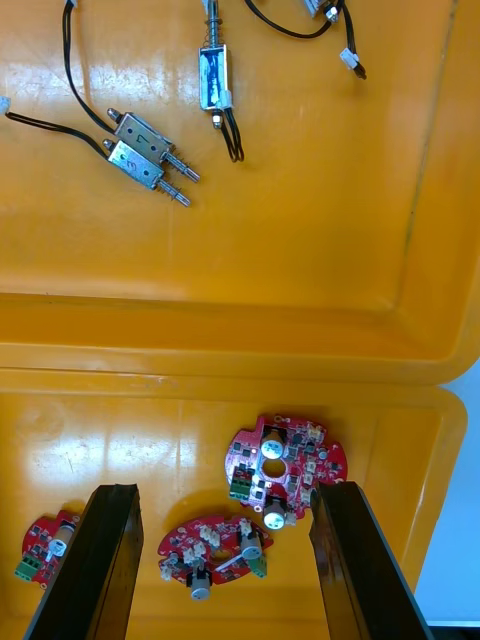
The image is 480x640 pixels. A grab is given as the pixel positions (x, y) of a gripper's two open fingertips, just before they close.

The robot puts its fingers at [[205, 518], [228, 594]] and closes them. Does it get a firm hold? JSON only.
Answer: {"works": false, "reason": "finger_hits_object"}

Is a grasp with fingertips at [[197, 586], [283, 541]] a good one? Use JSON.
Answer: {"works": true}

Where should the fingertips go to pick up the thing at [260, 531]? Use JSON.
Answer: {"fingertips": [[160, 522], [226, 585]]}

